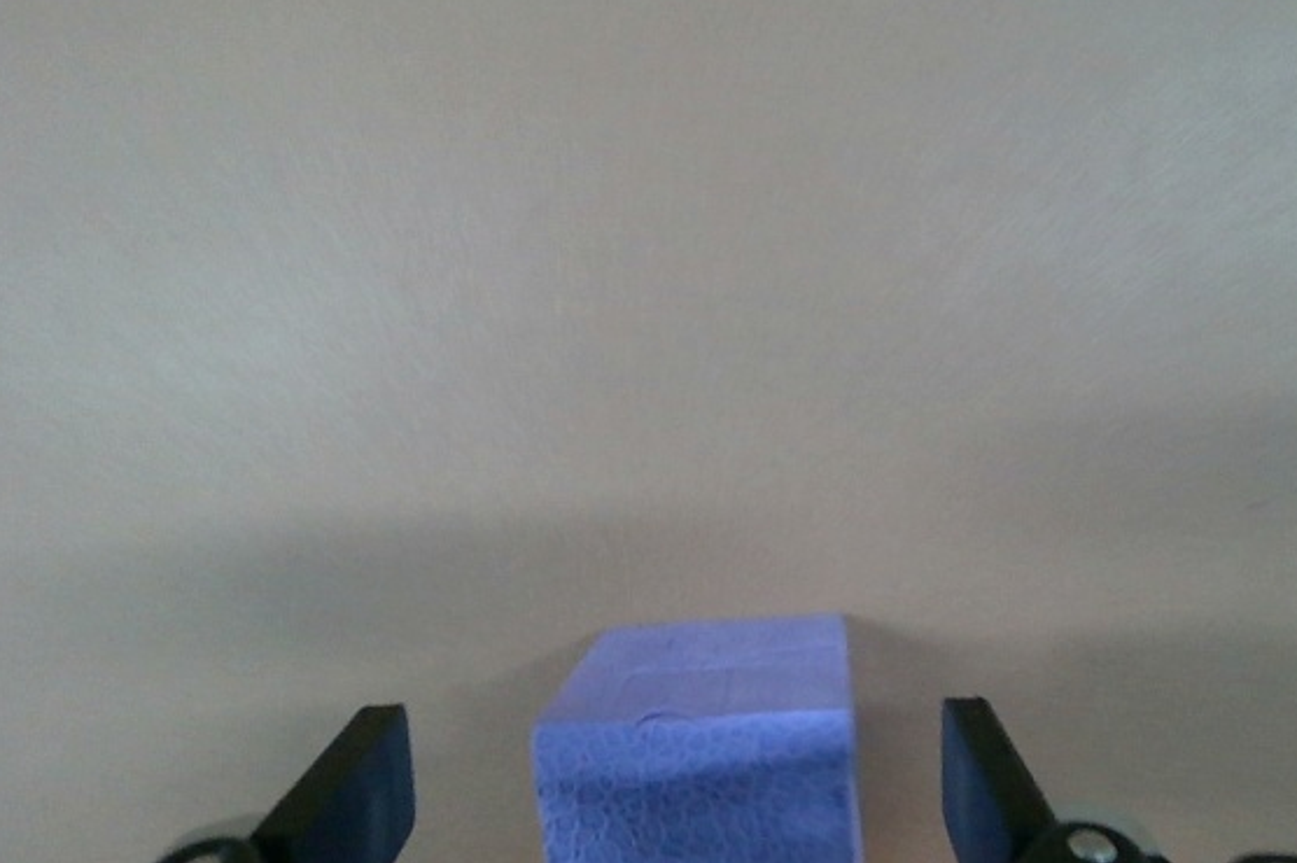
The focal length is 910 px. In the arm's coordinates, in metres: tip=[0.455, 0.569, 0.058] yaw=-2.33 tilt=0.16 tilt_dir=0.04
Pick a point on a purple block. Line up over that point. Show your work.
Purple block: at (700, 777)
Where the gripper would land: (681, 712)
Error right in the picture ≈ 0.006 m
Error up in the picture ≈ -0.007 m
Picture right, in the arm's axes = (cos(yaw), sin(yaw)) = (cos(-2.33), sin(-2.33)) = (-0.688, -0.725)
Picture up, in the arm's axes = (-sin(yaw), cos(yaw)) = (0.725, -0.688)
Move = error right * picture right + error up * picture up = 0.006 * (-0.688, -0.725) + (-0.007) * (0.725, -0.688) = (-0.009, 0.000) m
New position = tip + move = (0.455, 0.569) + (-0.009, 0.000) = (0.446, 0.569) m
Length of the move = sqrt((-0.009)^2 + 0.000^2) = 0.009 m
Lined up already (within 0.02 m)? 0.009 < 0.02, so yes
